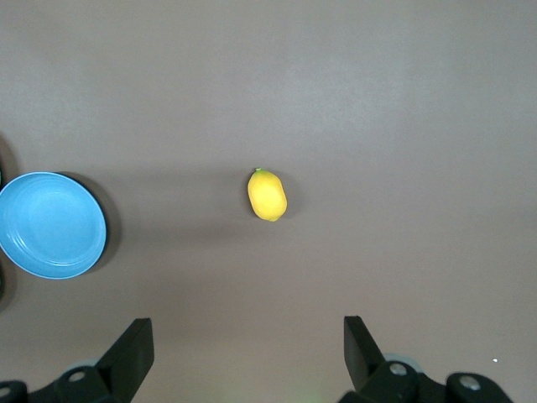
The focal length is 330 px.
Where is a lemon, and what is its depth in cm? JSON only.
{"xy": [265, 189], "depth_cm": 52.8}
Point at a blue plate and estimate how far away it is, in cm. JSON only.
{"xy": [53, 227], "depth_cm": 58.9}
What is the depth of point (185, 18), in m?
0.523
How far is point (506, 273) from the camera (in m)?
0.614
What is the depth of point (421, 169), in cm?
57.3
